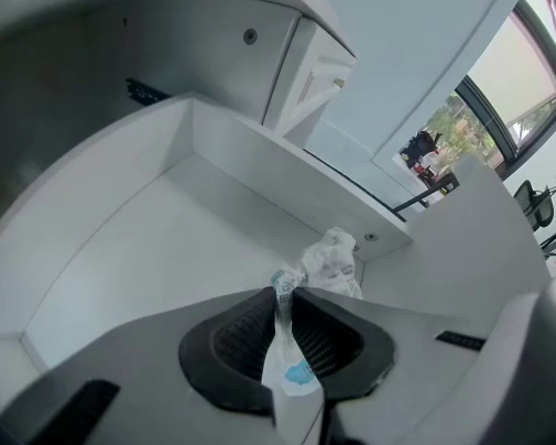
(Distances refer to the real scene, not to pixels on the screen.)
* **Distance (the spot at pixel (230, 241), the spot at pixel (396, 304)):** 0.160 m
* **depth of the spot at pixel (249, 252):** 0.157 m
* **the spot at pixel (218, 76) z-depth:** 0.129 m
* **the spot at pixel (386, 212) camera distance:** 0.139 m
